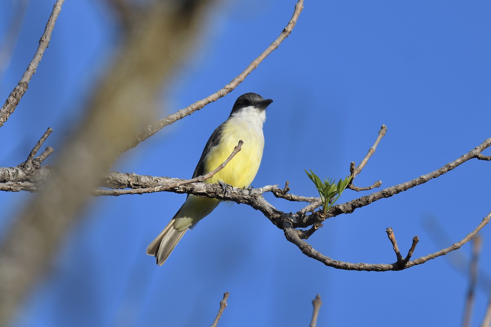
Input: Could you tell me whether the bird would fit into a gap 10 cm wide?
(A) Yes (B) No
Output: A
Input: I want to know how far the bird is from the camera.
(A) 367.7 cm (B) 85.9 cm (C) 177.7 cm
Output: B
